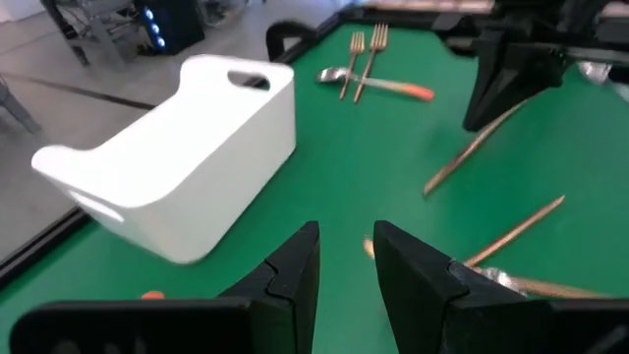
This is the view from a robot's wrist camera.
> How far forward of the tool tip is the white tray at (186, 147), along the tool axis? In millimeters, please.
around 244 mm
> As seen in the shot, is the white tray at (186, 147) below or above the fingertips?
above
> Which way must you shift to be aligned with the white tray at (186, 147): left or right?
left
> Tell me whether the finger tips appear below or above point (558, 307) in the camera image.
above
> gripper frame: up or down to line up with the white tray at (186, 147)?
down
